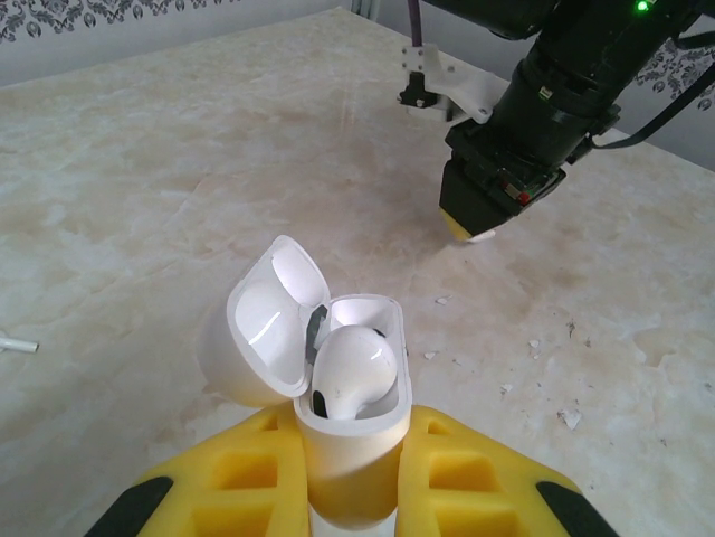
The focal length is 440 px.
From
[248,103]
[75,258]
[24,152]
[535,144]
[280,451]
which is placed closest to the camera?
[280,451]

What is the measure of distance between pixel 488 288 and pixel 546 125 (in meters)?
0.138

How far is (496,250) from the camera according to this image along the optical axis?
385 millimetres

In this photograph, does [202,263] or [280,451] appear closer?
[280,451]

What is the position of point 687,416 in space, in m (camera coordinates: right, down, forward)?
(0.230, 0.098, 0.296)

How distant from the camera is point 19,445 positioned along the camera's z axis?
22.8 centimetres

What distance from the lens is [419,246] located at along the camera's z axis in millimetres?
375

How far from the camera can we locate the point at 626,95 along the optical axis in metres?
0.622

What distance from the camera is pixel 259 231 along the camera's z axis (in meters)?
0.361

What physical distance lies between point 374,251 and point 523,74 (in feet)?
0.547

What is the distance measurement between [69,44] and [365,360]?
1.938ft

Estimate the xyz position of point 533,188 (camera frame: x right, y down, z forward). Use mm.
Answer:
(113, -52, 270)

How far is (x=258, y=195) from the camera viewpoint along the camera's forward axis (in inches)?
15.41

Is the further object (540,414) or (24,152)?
(24,152)

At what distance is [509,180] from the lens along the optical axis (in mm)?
266

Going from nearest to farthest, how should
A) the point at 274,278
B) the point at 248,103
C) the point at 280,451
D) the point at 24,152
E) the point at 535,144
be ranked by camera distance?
the point at 280,451
the point at 274,278
the point at 535,144
the point at 24,152
the point at 248,103

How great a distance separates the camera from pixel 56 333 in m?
0.274

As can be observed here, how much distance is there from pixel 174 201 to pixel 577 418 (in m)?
0.345

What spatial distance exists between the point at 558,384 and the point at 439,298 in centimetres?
10.1

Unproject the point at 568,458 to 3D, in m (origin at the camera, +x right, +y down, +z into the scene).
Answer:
(0.132, 0.113, 0.264)

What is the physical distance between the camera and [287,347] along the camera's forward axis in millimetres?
84

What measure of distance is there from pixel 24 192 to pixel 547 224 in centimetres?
46.0
